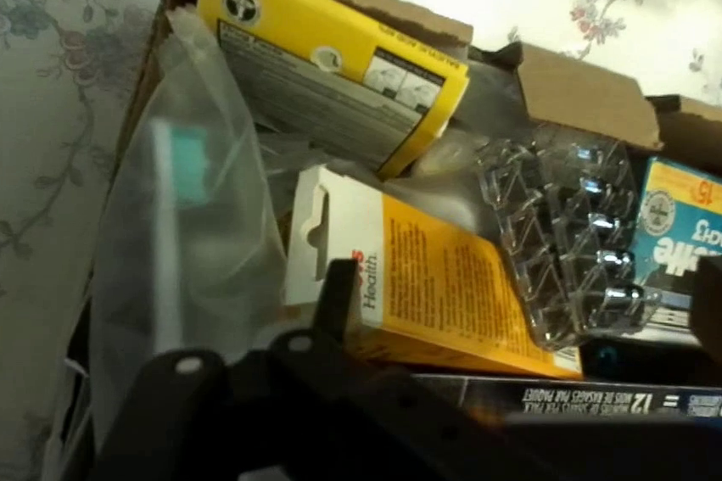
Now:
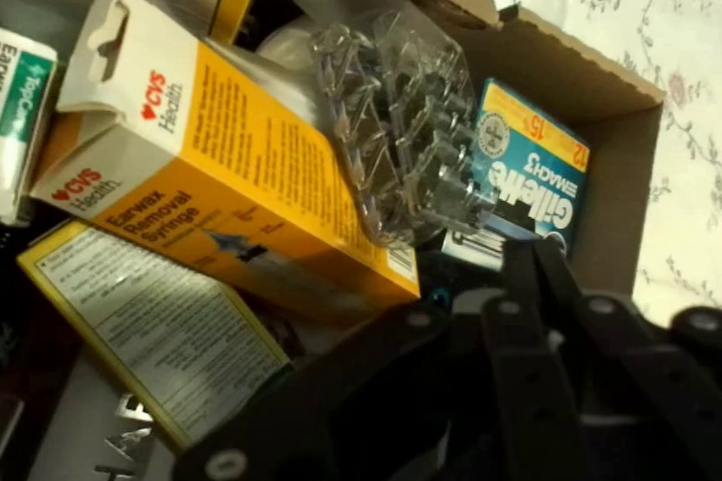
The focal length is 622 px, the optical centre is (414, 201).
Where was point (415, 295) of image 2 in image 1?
[578, 398]
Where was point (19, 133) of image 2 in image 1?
hidden
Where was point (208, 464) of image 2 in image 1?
on the gripper
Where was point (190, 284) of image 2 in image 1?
hidden
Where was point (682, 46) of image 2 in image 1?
out of view
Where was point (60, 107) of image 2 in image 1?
[293, 294]
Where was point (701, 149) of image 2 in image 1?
out of view
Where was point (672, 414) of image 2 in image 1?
on the gripper
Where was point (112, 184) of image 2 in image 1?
hidden
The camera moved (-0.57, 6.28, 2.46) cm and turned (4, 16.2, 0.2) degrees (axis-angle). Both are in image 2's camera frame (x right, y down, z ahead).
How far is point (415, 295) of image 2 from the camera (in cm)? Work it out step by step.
Same point in image 1: (578, 398)
Lens distortion: small
With the camera's turn undone = (578, 398) rotated by (-4, -16.2, -0.2) degrees = (401, 439)
Disparity in y = 439 − 295 = 144 px
Pixels from centre = 439 − 201 = 238 px
Depth = (focal length × move down − pixels from centre × move ahead) ÷ disparity = (622 × 6.28 − 238 × 2.46) ÷ 144 = (3906.16 − 585.48) ÷ 144 = 3320.68 ÷ 144 = 23.1 cm
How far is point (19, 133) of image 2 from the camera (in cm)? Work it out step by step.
Same point in image 1: hidden, so can't triangulate
Depth by eye ≈ 14.6 cm
